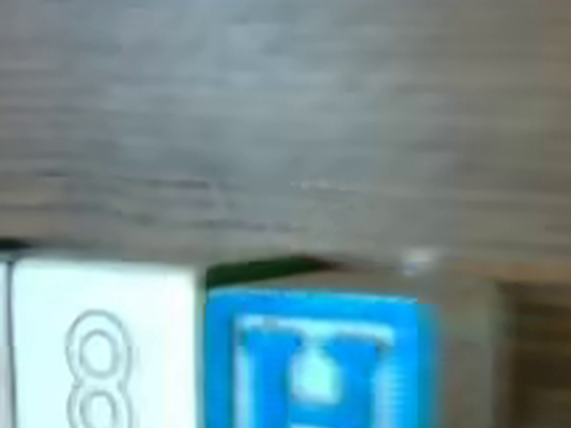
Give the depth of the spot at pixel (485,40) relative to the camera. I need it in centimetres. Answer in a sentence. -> Along the camera's viewing axis, the spot at pixel (485,40) is 12.1 centimetres out.
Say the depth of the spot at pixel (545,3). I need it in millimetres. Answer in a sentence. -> The z-distance from the camera to the spot at pixel (545,3) is 116 millimetres.
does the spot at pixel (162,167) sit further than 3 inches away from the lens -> Yes
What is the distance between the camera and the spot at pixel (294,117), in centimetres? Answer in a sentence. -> From where the picture was taken, the spot at pixel (294,117) is about 13.5 centimetres away.
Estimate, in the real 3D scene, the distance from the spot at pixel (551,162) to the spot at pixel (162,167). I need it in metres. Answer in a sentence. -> Measured point to point, the spot at pixel (551,162) and the spot at pixel (162,167) are 0.064 metres apart.
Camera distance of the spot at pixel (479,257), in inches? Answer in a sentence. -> The camera is separated from the spot at pixel (479,257) by 4.7 inches.
